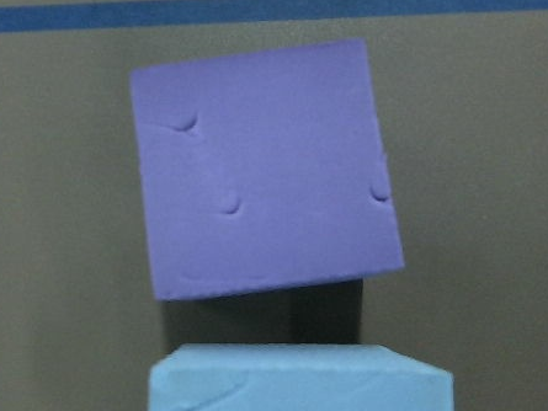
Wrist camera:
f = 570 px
Is the distance from the camera to the spot at pixel (341, 181) smaller than the distance from the camera to the spot at pixel (179, 369)? (Y/N) Answer: N
Compared with the purple block at (264, 183), is the spot at pixel (527, 49) closer to the camera? (Y/N) Answer: N
